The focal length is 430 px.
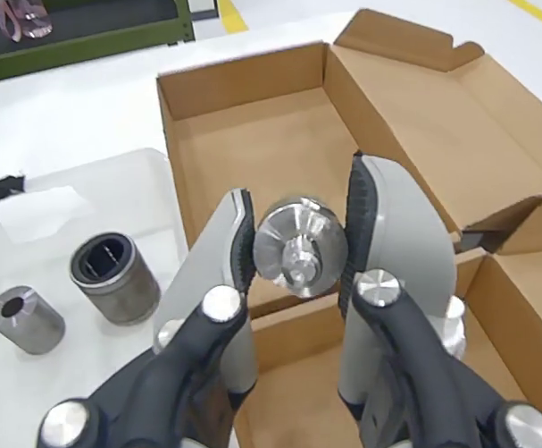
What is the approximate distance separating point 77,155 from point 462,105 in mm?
483

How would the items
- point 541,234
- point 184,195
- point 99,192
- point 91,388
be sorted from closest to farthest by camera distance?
point 541,234 → point 91,388 → point 99,192 → point 184,195

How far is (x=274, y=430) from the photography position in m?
0.32

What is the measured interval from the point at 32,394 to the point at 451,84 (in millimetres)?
580

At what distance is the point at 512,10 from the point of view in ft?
6.26

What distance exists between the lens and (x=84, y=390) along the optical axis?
1.183 ft

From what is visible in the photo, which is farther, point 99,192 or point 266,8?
point 266,8

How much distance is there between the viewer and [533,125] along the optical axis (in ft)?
1.62

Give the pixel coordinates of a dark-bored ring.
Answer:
(118, 280)

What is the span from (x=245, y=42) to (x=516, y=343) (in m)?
0.56

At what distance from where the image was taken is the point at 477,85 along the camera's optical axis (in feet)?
1.83

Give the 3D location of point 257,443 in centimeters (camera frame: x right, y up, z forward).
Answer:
(-1.1, -15.8, 31.9)

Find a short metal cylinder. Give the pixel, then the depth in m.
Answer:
[29, 317], 0.349 m

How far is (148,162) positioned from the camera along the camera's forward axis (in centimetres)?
38.2

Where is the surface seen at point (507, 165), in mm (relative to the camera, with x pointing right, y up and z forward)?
(253, 62, 435)

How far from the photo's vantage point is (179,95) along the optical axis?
524 mm

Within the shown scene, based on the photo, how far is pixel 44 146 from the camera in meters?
0.55

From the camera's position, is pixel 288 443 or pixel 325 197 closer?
pixel 288 443

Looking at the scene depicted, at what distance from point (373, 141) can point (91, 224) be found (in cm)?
29.1
